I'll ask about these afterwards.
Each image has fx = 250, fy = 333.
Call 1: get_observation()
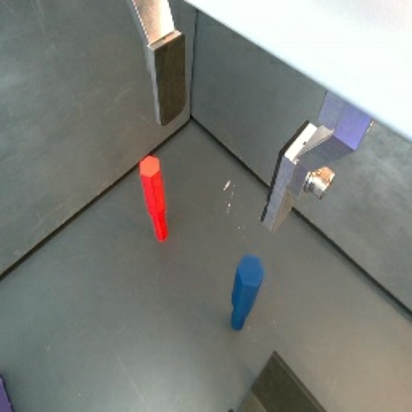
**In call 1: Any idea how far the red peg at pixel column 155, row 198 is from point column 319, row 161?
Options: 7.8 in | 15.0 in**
7.8 in

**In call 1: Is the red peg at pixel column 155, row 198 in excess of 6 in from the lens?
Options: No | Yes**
Yes

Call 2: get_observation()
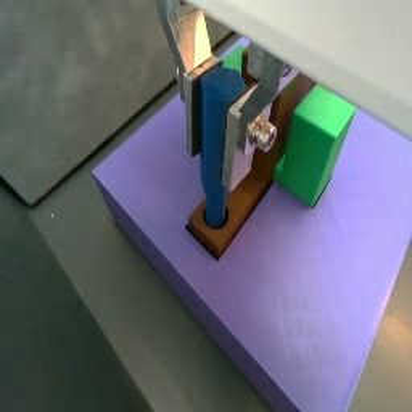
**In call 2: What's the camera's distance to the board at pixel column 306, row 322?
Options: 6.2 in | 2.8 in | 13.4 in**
6.2 in

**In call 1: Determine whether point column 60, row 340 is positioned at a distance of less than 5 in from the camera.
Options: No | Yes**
No

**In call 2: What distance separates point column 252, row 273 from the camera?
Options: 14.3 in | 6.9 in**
6.9 in

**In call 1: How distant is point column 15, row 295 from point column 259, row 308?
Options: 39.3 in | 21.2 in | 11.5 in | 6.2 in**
11.5 in

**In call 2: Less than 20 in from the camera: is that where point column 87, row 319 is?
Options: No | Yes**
Yes

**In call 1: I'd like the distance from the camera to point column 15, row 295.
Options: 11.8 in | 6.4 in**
11.8 in

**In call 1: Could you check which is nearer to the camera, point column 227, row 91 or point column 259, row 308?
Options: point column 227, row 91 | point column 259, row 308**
point column 259, row 308

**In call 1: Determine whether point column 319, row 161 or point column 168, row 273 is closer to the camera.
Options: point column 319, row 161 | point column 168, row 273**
point column 319, row 161

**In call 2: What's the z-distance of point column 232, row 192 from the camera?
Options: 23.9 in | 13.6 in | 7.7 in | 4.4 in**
7.7 in

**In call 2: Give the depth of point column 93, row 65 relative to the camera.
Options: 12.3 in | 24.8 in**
12.3 in

